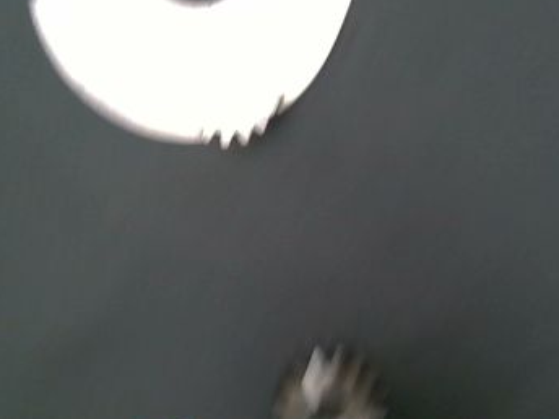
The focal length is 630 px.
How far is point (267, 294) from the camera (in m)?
0.287
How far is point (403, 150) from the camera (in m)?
0.286
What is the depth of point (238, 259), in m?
0.284
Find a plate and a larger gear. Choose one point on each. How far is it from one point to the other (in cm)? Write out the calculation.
Plate: at (187, 59), depth ≈ 26.9 cm
Larger gear: at (330, 410), depth ≈ 29.4 cm
Gap in the image plane ≈ 16.8 cm
Depth gap = 29.4 - 26.9 = 2.5 cm
Total distance = √(gap in the image plane² + depth gap²) = √(16.8² + 2.5²) = 17.0 cm
